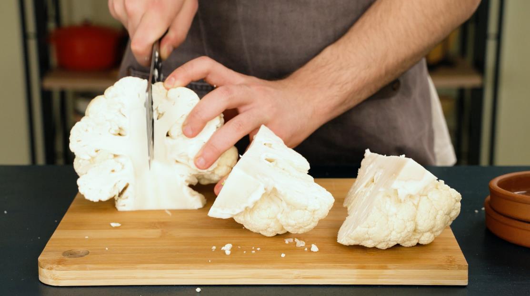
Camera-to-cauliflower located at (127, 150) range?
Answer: 39.0 inches
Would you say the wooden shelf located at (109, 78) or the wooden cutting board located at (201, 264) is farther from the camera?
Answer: the wooden shelf
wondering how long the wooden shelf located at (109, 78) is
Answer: 34.8 inches
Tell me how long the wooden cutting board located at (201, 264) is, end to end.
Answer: 15.0 inches
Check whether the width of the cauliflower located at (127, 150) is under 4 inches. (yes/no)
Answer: no
